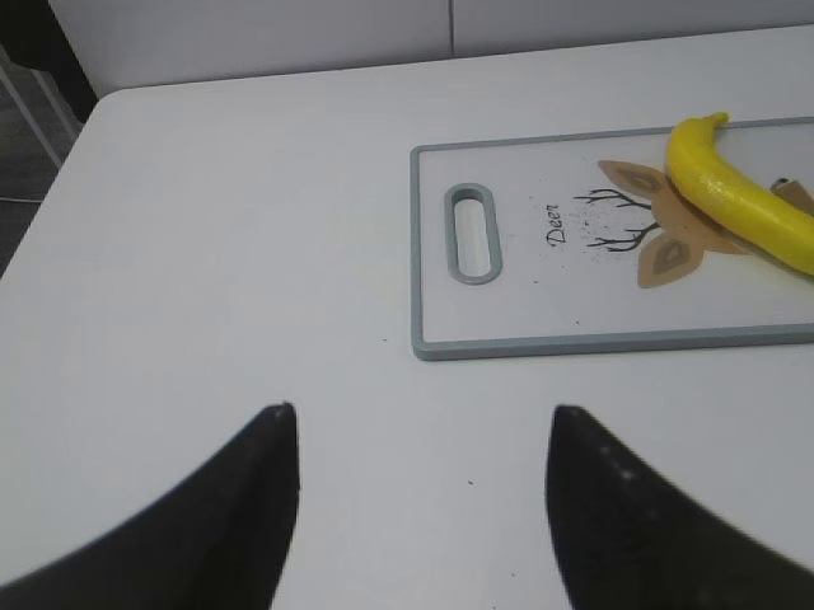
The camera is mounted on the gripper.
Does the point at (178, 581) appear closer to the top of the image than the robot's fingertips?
no

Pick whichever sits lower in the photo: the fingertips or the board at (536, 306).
the fingertips

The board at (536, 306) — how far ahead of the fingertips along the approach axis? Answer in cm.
29.8 cm

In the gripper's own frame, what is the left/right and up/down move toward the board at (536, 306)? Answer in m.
right 0.082 m, then down 0.092 m

